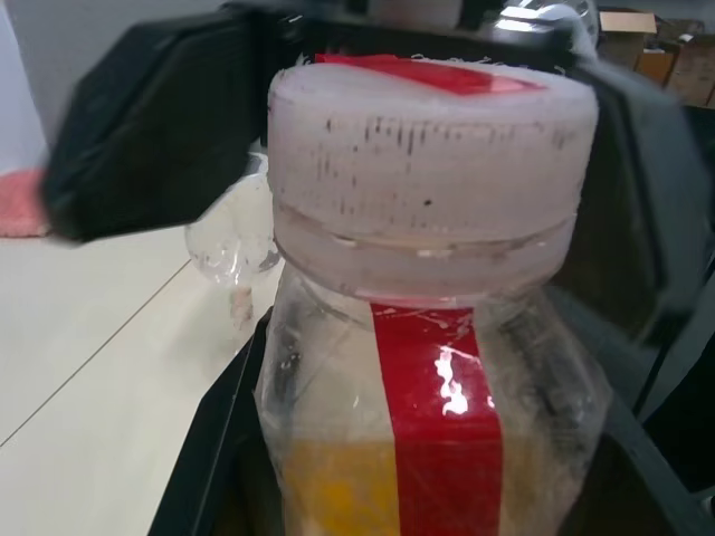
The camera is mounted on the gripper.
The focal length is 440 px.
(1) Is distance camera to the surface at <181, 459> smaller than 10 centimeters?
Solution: Yes.
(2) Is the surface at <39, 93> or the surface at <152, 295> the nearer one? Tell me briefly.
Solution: The surface at <152, 295>, it seems.
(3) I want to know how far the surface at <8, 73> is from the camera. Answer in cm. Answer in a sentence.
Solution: Its depth is about 66.1 centimeters.
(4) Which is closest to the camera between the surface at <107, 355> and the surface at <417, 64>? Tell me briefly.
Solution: The surface at <417, 64>, I think.
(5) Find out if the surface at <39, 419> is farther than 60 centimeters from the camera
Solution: No.
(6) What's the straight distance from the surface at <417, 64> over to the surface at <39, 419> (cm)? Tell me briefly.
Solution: Best guess: 34.3 centimeters.
